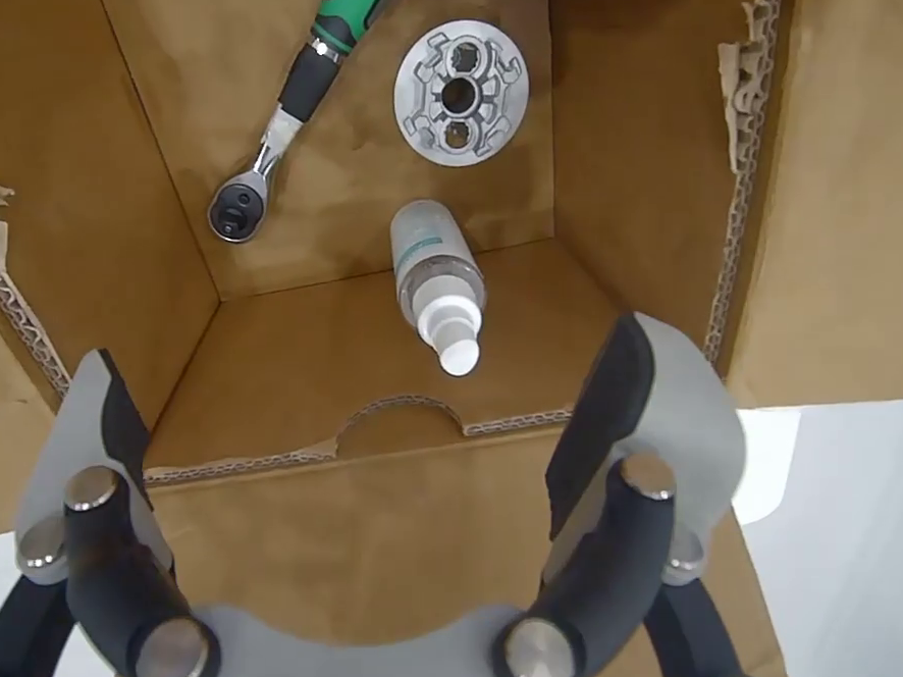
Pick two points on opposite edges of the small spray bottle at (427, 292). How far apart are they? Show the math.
True span ≈ 3.8 cm
Edge pixels: (400, 306), (479, 269)
Span in pixels = sqrt((479 - 400)^2 + (306 - 269)^2) = 87 px
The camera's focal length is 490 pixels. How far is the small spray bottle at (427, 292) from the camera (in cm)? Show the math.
Depth = focal length * true span / span in pixels = 490 * 3.8 / 87 = 21.4 cm
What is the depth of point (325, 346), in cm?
24.9
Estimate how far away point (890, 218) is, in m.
0.124
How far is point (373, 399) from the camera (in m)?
0.207
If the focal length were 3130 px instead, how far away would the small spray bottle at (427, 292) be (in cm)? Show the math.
Depth = focal length * true span / span in pixels = 3130 * 3.8 / 87 = 136.7 cm
